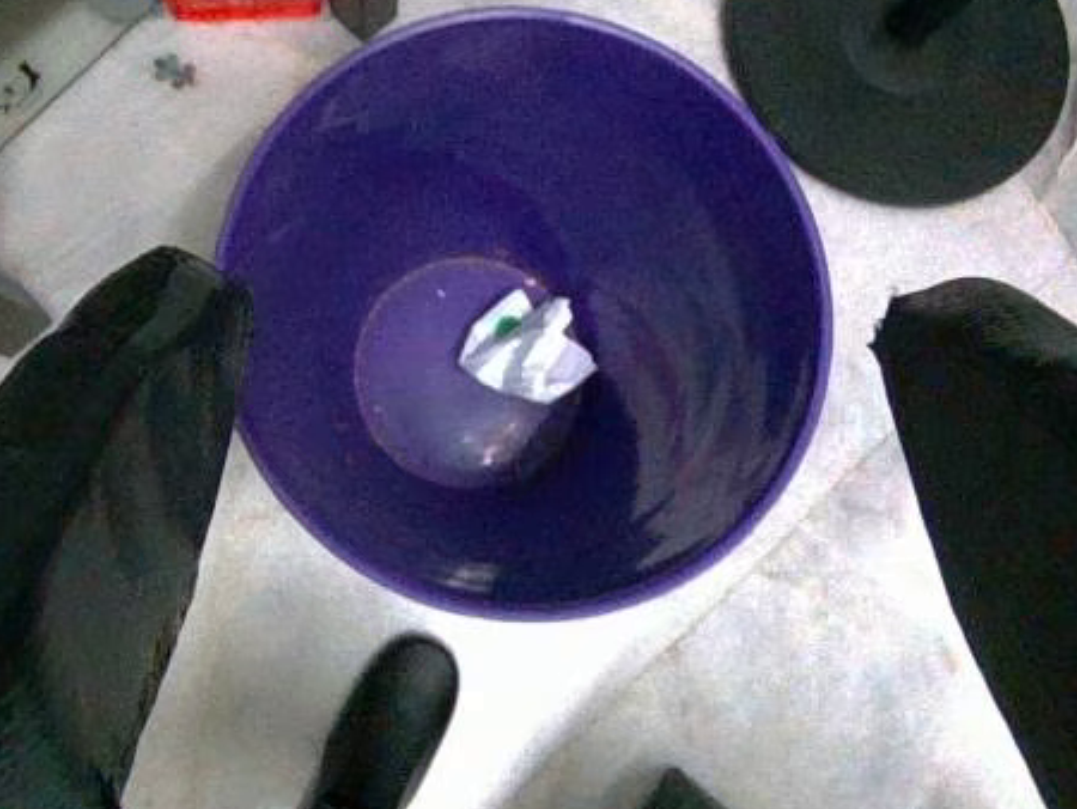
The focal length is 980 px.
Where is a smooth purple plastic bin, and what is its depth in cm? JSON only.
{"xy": [747, 417], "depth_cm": 46.7}
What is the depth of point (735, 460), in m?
0.457
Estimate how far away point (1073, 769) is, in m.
0.074
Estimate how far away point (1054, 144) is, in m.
0.777
